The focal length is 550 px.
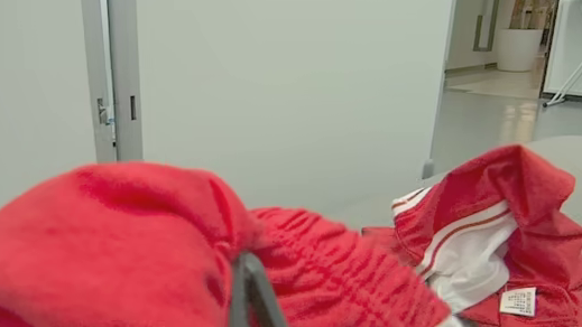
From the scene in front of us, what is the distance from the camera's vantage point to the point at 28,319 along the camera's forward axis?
7.4cm

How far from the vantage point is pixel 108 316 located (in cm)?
7.2

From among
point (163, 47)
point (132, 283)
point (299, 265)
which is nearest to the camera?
point (132, 283)

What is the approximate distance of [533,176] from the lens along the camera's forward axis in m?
0.470

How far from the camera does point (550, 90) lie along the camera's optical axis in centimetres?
402.8

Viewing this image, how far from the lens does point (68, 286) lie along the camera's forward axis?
75 millimetres

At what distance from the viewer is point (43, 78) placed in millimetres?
674

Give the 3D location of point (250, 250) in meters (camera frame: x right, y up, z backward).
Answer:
(-0.007, -0.016, -0.102)

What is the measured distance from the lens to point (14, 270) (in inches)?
3.03

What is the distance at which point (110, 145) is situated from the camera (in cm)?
76.9

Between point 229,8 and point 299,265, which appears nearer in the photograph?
point 299,265

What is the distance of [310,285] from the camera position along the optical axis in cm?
10.8

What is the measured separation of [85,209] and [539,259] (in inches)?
18.65

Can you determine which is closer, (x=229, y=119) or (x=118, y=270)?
(x=118, y=270)

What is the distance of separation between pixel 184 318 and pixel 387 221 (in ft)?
2.085

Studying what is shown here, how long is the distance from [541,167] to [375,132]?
2.733 feet

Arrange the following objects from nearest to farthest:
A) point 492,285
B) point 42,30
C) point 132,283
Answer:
1. point 132,283
2. point 492,285
3. point 42,30

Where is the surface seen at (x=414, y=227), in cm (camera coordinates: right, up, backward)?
(11.1, -6.0, -52.1)

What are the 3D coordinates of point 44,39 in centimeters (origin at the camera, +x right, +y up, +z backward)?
(-30.3, 15.5, -66.8)

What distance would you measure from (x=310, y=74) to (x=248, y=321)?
1017 millimetres

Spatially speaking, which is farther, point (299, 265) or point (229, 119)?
point (229, 119)

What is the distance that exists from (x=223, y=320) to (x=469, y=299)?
44.4cm

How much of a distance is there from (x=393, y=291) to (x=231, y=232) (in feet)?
0.129
